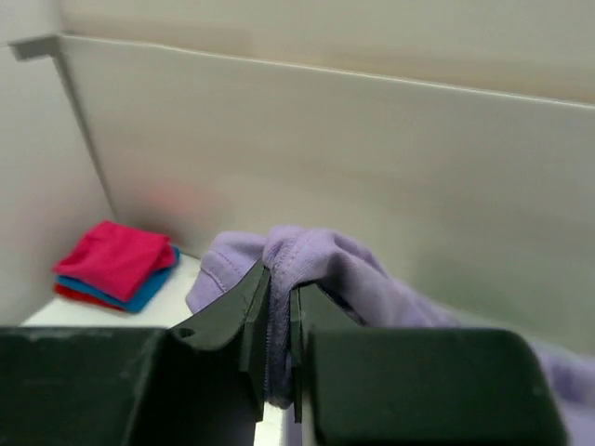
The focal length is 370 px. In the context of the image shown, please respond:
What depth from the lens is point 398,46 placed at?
516mm

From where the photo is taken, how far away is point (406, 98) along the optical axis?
0.530 metres

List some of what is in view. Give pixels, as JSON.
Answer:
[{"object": "lilac t-shirt", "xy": [344, 269]}]

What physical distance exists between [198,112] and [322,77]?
27.4 cm

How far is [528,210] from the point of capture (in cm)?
56.0

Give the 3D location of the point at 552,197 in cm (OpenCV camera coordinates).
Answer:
(37.9, -4.6, 53.5)

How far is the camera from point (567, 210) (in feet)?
1.764

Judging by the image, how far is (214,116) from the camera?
694 mm

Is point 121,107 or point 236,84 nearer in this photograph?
point 236,84

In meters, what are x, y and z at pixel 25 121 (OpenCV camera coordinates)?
(-0.589, -0.232, 0.778)

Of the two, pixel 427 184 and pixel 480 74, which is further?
pixel 427 184

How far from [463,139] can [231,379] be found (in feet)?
1.825

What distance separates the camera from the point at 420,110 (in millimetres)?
533

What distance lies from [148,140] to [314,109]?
16.93 inches

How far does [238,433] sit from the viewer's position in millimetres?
83

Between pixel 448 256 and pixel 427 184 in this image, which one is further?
pixel 448 256

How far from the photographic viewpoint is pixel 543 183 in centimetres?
52.8

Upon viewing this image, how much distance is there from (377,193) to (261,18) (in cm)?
34.6
